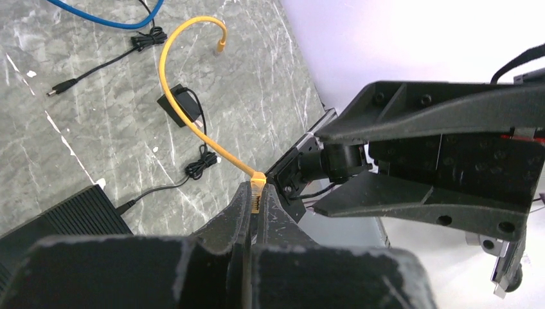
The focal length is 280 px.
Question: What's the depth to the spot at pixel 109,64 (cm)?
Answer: Somewhere near 33.2 centimeters.

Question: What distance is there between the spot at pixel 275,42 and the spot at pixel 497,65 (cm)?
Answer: Straight line: 48.7 centimeters.

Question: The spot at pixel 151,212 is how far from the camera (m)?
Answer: Somewhere near 0.339 meters.

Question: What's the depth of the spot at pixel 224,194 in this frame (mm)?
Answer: Close to 437 millimeters.

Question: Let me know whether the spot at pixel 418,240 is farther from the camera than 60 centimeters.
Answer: Yes

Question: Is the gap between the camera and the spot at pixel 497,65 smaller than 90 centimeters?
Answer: Yes

